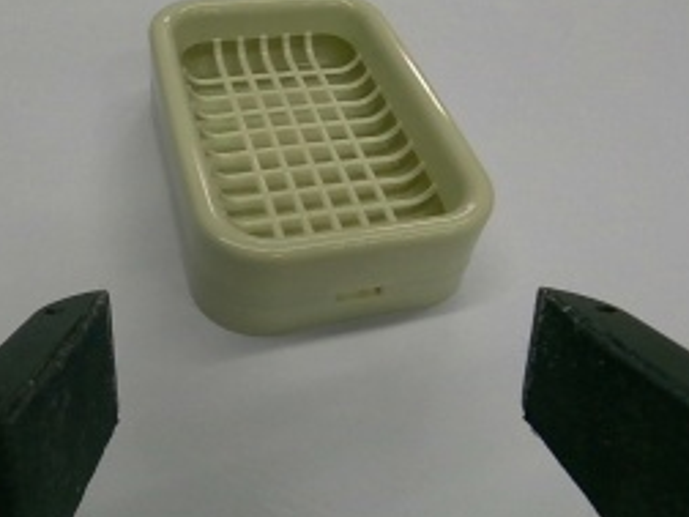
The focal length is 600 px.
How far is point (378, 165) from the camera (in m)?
0.190
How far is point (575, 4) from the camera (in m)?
0.293
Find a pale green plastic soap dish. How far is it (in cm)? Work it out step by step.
Pixel: (334, 192)
Edges: (172, 178), (454, 125)
Apparent size = sqrt((454 - 172)^2 + (178 - 125)^2) = 287 px
Real size: about 8.6 cm
Depth = focal length * real size / apparent size = 600 * 8.6 / 287 = 18.0 cm
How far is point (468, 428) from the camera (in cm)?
15.7
